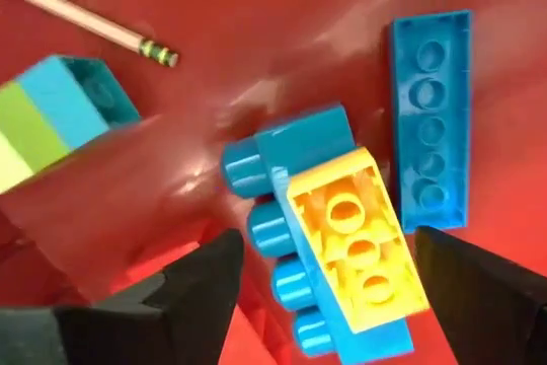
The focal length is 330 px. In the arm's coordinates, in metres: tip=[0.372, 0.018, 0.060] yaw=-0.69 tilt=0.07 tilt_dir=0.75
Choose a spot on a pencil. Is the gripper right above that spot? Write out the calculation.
Pencil: pixel (108, 24)
Going straight down, the gripper lands at: (331, 237)
Gap right in the picture ≈ -0.092 m
Gap up in the picture ≈ 0.077 m
Picture right, in the arm's axes = (cos(yaw), sin(yaw)) = (cos(-0.69), sin(-0.69)) = (0.771, -0.637)
Picture up, in the arm's axes = (-sin(yaw), cos(yaw)) = (0.637, 0.771)
Move = gap right × picture right + gap up × picture up = -0.092 × (0.771, -0.637) + 0.077 × (0.637, 0.771) = (-0.022, 0.118) m
Target = tip + move = (0.372, 0.018) + (-0.022, 0.118) = (0.350, 0.136) m
Length of the move = √((-0.022)² + 0.118²) = 0.120 m
Lined up (within 0.02 m)? 0.120 ≥ 0.02, so no
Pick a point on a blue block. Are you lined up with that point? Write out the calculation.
Blue block: pixel (269, 228)
Going straight down, the gripper lands at: (331, 237)
Gap right in the picture ≈ -0.022 m
Gap up in the picture ≈ -0.004 m
Picture right, in the arm's axes = (cos(yaw), sin(yaw)) = (cos(-0.69), sin(-0.69)) = (0.771, -0.637)
Picture up, in the arm's axes = (-sin(yaw), cos(yaw)) = (0.637, 0.771)
Move = gap right × picture right + gap up × picture up = -0.022 × (0.771, -0.637) + (-0.004) × (0.637, 0.771) = (-0.020, 0.011) m
Target = tip + move = (0.372, 0.018) + (-0.020, 0.011) = (0.352, 0.029) m
Length of the move = √((-0.020)² + 0.011²) = 0.023 m
Lined up (within 0.02 m)? 0.023 ≥ 0.02, so no
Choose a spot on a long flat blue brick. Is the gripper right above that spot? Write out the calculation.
Long flat blue brick: pixel (433, 121)
Going straight down, the gripper lands at: (331, 237)
Gap right in the picture ≈ 0.050 m
Gap up in the picture ≈ 0.036 m
Picture right, in the arm's axes = (cos(yaw), sin(yaw)) = (cos(-0.69), sin(-0.69)) = (0.771, -0.637)
Picture up, in the arm's axes = (-sin(yaw), cos(yaw)) = (0.637, 0.771)
Move = gap right × picture right + gap up × picture up = 0.050 × (0.771, -0.637) + 0.036 × (0.637, 0.771) = (0.061, -0.004) m
Target = tip + move = (0.372, 0.018) + (0.061, -0.004) = (0.433, 0.014) m
Length of the move = √(0.061² + (-0.004)²) = 0.061 m
Lined up (within 0.02 m)? 0.061 ≥ 0.02, so no
